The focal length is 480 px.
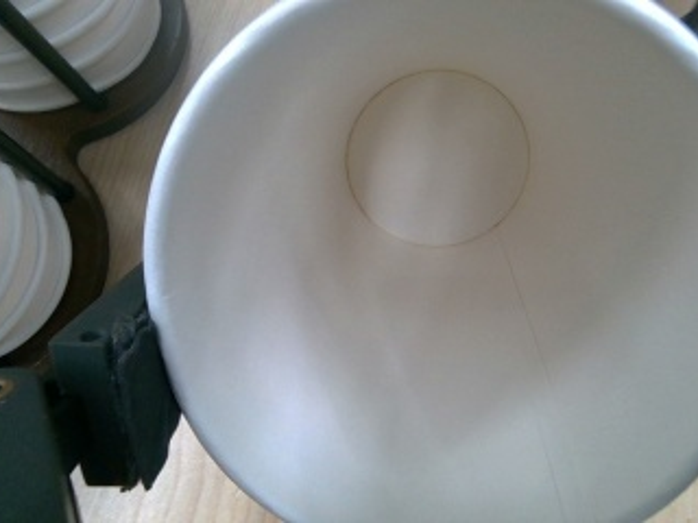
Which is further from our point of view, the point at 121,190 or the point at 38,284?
the point at 121,190

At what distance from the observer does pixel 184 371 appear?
0.210ft

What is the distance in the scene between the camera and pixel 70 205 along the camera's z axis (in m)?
0.175

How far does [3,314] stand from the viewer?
144 millimetres

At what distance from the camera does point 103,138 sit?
19.3 cm

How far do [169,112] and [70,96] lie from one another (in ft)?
0.115

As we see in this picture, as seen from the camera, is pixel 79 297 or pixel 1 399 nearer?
pixel 1 399

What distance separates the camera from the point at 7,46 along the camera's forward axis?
0.483ft

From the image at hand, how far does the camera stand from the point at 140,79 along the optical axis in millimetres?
188

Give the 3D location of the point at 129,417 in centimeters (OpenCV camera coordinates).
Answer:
(-2.6, 1.9, 5.7)

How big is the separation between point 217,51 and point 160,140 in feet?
0.154

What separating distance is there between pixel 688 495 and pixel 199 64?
0.872ft

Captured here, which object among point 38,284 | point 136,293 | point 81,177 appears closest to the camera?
point 136,293

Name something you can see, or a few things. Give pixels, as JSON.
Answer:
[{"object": "cup", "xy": [465, 271]}]

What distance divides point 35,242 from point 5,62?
5.9 centimetres

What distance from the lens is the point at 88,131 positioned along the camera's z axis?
185 millimetres

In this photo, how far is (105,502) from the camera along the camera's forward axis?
0.549ft

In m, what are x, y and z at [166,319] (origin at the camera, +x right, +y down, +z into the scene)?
(-0.024, 0.008, 0.063)
